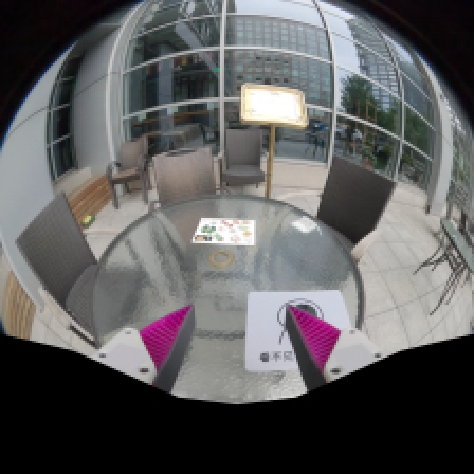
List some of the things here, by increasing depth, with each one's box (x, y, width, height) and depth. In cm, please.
- colorful sticker sheet: [193, 218, 63, 27], 67.8 cm
- gold sign stand: [241, 85, 68, 114], 93.8 cm
- gray wicker chair: [317, 157, 79, 105], 105.4 cm
- gray wicker chair: [148, 148, 70, 64], 139.9 cm
- wooden bench: [68, 174, 44, 50], 221.9 cm
- gray wicker chair: [222, 129, 43, 57], 235.8 cm
- gray wicker chair: [106, 138, 44, 71], 253.1 cm

